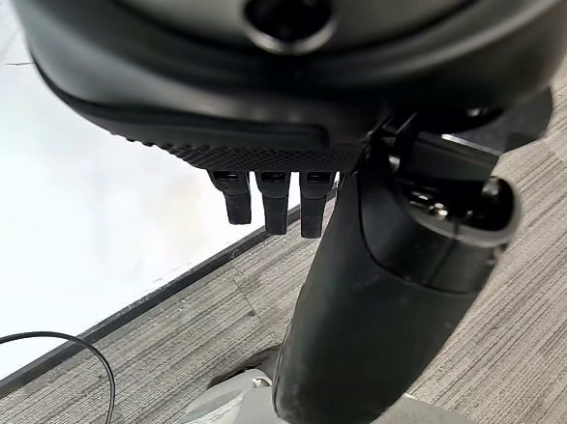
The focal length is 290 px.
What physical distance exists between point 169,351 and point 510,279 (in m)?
0.783

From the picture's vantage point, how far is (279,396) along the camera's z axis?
0.326 ft

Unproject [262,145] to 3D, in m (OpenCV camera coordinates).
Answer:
(-0.004, -0.014, 0.060)

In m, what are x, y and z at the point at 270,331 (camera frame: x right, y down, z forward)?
(-0.027, 0.253, 0.615)

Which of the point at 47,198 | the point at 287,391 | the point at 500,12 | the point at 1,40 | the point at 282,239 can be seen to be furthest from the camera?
the point at 282,239

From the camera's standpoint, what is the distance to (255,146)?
61 mm

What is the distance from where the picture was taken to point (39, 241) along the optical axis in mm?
373

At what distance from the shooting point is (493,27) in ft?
0.130

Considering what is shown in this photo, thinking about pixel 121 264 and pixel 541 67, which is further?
pixel 121 264

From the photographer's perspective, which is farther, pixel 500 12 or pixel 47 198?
pixel 47 198

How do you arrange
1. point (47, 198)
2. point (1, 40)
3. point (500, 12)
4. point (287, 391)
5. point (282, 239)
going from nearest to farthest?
point (500, 12) → point (287, 391) → point (1, 40) → point (47, 198) → point (282, 239)

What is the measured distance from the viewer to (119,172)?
14.34 inches

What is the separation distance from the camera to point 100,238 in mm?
419

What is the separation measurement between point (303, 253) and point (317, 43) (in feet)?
2.107

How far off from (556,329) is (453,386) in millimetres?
315

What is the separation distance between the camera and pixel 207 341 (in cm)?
59.8

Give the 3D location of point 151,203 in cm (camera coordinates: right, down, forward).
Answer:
(-18.5, -1.2, 42.5)

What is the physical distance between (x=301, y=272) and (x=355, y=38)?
639mm

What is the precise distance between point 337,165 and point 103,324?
63.1 cm

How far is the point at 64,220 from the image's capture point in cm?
37.1

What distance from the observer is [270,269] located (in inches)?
25.76

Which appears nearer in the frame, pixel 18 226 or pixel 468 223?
pixel 468 223

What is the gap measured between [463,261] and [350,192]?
26 millimetres
